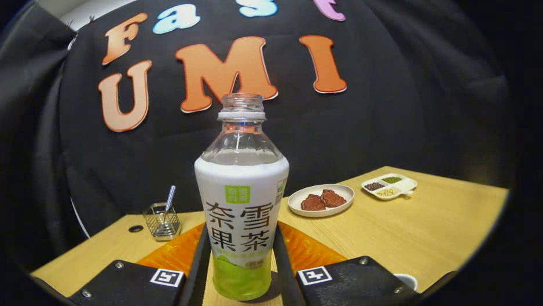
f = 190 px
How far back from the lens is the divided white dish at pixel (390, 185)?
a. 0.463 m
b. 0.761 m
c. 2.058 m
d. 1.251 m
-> a
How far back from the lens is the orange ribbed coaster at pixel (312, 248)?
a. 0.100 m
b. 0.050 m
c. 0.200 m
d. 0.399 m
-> a
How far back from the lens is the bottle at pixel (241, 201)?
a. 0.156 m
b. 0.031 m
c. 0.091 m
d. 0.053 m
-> c
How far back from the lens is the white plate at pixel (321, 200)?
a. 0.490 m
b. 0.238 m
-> a
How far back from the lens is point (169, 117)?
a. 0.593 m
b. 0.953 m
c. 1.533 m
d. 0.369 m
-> a
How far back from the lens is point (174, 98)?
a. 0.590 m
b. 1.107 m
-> a
